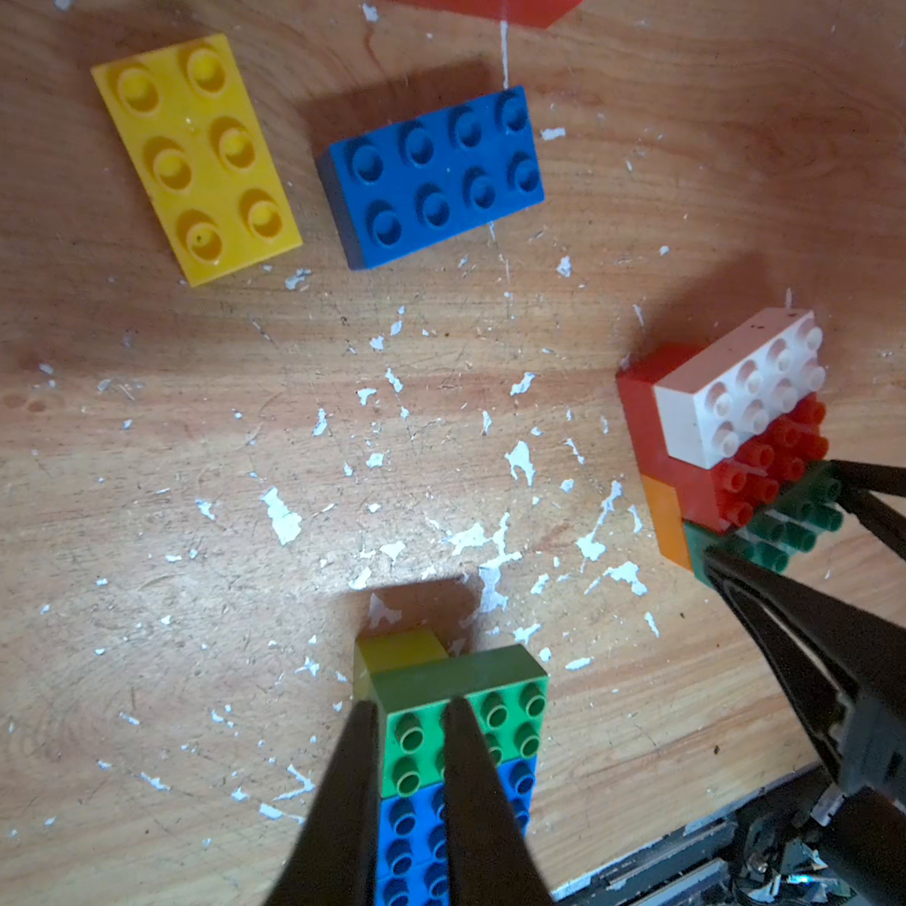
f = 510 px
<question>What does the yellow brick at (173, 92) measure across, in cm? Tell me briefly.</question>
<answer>About 3.1 cm.</answer>
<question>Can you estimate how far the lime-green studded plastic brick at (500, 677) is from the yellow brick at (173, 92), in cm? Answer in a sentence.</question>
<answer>The distance is about 19.1 cm.</answer>
